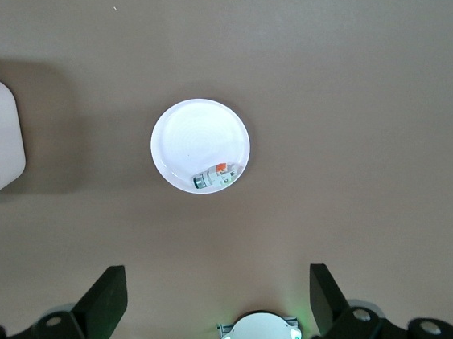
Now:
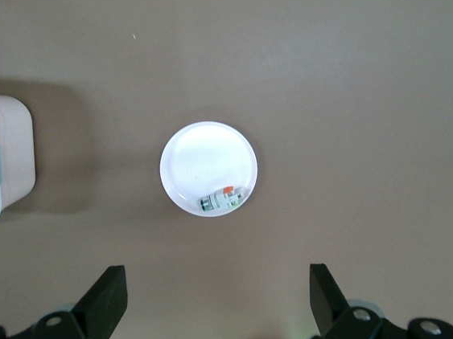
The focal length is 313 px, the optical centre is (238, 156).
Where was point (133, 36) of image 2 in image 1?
[114, 8]
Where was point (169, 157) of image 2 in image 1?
[159, 136]
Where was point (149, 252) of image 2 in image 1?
[145, 229]
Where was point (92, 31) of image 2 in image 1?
[70, 3]
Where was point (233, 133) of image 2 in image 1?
[224, 110]
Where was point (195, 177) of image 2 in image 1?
[188, 155]
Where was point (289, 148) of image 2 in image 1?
[282, 123]
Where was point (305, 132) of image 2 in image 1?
[298, 107]
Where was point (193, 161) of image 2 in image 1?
[184, 138]
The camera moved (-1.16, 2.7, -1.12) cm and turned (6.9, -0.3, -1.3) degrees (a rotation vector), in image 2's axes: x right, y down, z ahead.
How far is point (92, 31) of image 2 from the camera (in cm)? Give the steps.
Same point in image 1: (70, 3)
Lens distortion: small
Without the rotation = (70, 3) rotated by (-6.9, 0.3, 1.3) degrees = (83, 44)
Parallax in y = 44 − 31 = 13 px
Pixels from centre = 44 − 156 = -112 px
Depth = (focal length × move down − pixels from centre × move ahead) ÷ parallax = (313 × 2.7 − (-112) × (-1.12)) ÷ 13 = (845.1 − 125.44) ÷ 13 = 719.66 ÷ 13 = 55.4 cm
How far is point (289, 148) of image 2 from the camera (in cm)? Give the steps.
Same point in image 1: (282, 123)
Lens distortion: small
Without the rotation = (282, 123) rotated by (-6.9, 0.3, 1.3) degrees = (284, 162)
Parallax in y = 162 − 148 = 14 px
Pixels from centre = 162 − 156 = 6 px
Depth = (focal length × move down − pixels from centre × move ahead) ÷ parallax = (313 × 2.7 − 6 × (-1.12)) ÷ 14 = (845.1 − (-6.72)) ÷ 14 = 851.82 ÷ 14 = 60.8 cm
